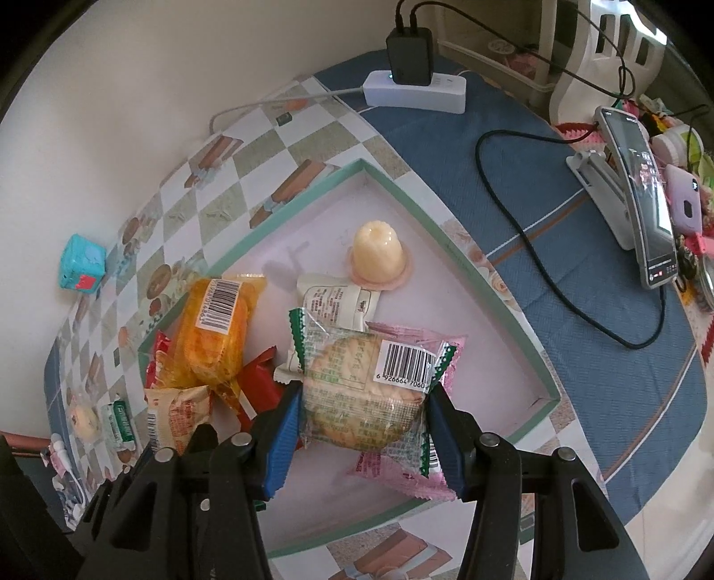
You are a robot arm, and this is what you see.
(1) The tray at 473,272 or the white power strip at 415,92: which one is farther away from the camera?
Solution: white power strip
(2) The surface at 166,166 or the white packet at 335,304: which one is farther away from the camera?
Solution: surface at 166,166
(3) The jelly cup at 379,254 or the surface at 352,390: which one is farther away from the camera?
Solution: jelly cup at 379,254
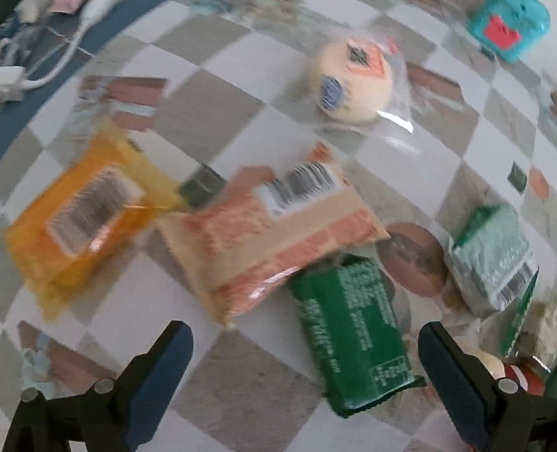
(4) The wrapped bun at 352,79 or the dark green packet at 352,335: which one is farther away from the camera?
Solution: wrapped bun
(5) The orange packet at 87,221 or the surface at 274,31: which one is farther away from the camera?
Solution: surface at 274,31
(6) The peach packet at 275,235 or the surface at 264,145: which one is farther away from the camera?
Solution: surface at 264,145
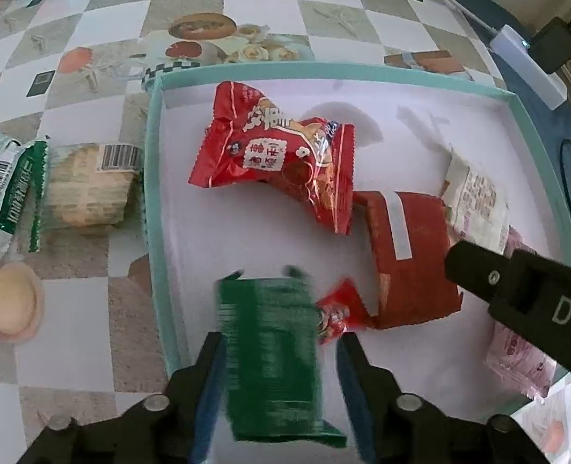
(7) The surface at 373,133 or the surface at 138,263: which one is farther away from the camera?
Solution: surface at 373,133
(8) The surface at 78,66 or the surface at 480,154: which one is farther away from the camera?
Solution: surface at 480,154
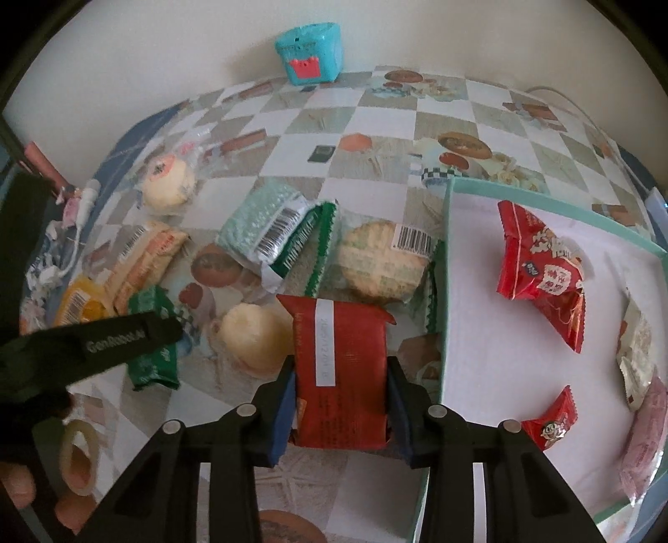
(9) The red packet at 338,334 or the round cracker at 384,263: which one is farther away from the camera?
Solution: round cracker
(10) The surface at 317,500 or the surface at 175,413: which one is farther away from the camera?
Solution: surface at 175,413
